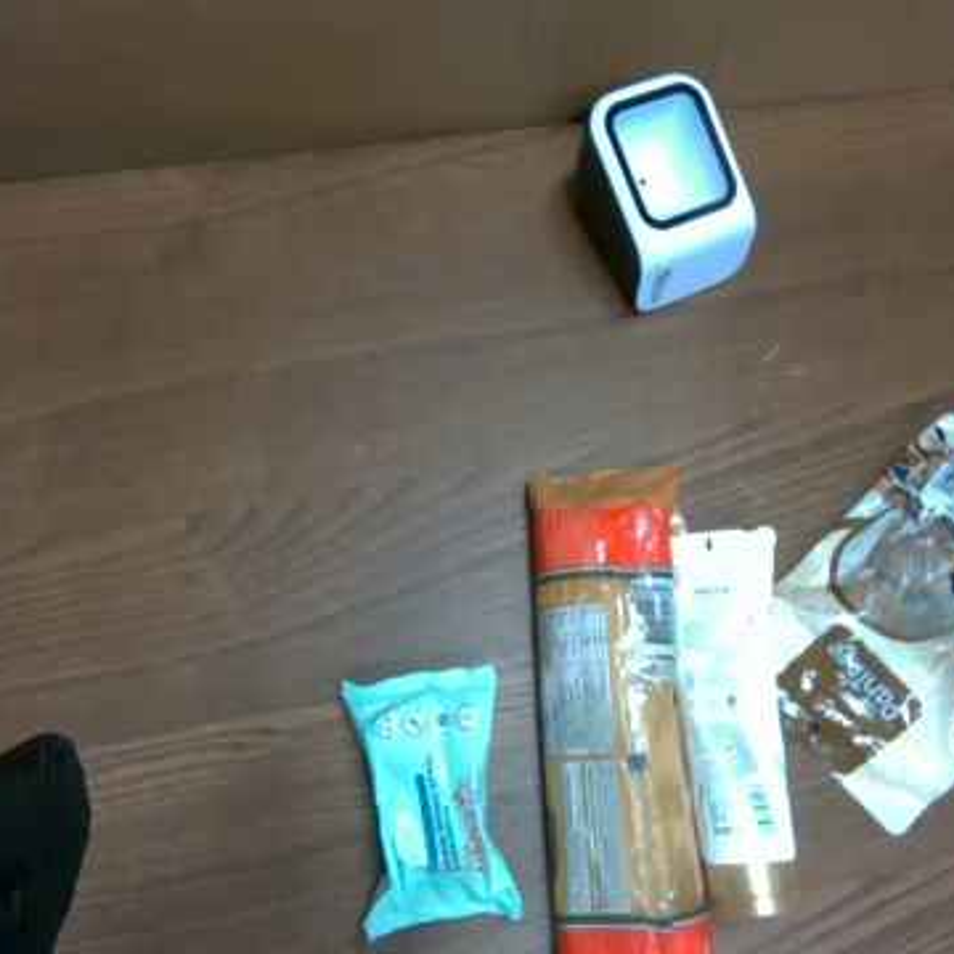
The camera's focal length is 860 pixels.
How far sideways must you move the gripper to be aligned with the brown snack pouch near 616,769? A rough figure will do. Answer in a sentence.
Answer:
It comes to 5 cm right.
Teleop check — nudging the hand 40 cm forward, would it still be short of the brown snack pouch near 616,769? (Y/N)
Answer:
N.
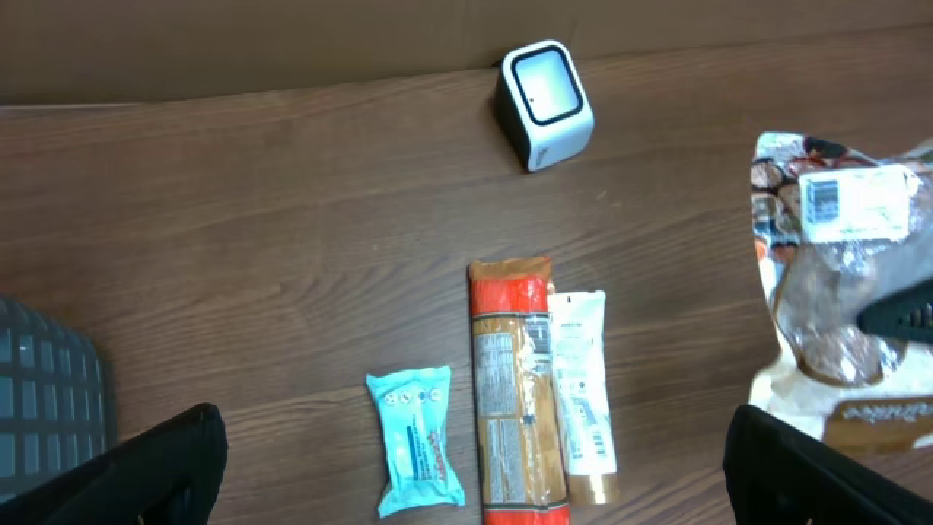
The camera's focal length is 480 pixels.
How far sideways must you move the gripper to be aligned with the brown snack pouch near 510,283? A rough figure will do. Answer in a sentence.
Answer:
It comes to 4 cm right.
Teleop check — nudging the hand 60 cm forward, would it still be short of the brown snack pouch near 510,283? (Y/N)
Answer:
N.
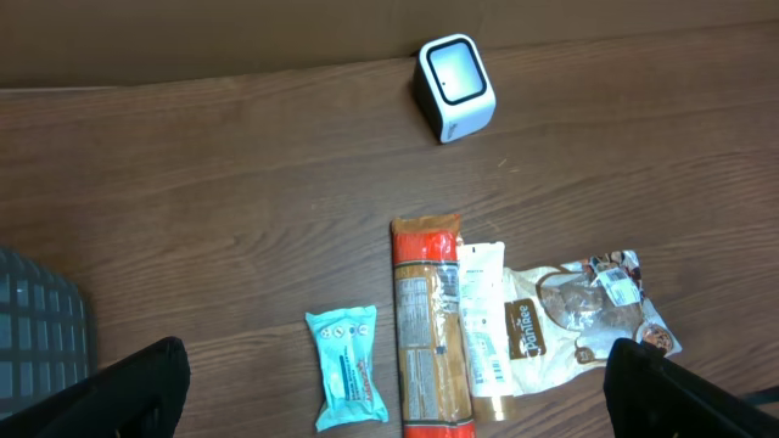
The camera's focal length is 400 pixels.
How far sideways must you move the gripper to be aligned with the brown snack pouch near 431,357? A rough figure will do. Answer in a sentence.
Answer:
It comes to 5 cm right.
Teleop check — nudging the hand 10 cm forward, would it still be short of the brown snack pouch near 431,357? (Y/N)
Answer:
Y.
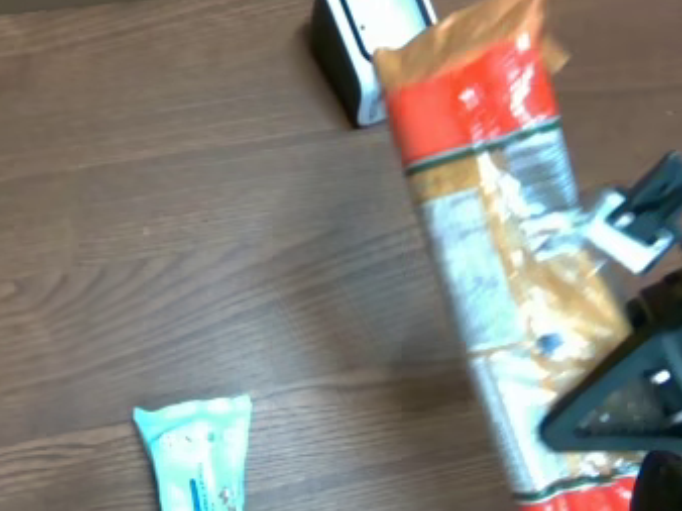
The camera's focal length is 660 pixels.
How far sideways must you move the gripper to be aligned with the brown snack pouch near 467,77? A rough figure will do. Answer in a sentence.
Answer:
It comes to 9 cm right.
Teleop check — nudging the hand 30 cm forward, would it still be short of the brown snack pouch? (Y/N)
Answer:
N.
